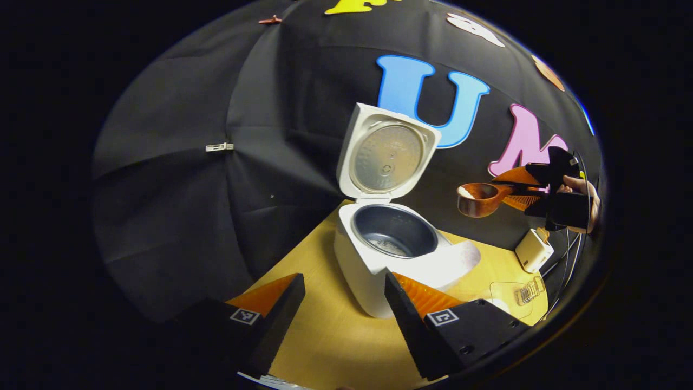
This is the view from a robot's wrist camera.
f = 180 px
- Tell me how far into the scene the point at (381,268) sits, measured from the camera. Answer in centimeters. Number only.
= 24.5
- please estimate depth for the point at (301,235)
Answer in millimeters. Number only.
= 817
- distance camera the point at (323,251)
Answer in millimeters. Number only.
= 448
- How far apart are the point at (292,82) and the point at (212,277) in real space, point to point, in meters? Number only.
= 0.899
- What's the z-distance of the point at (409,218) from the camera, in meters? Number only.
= 0.443
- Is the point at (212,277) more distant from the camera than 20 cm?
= yes
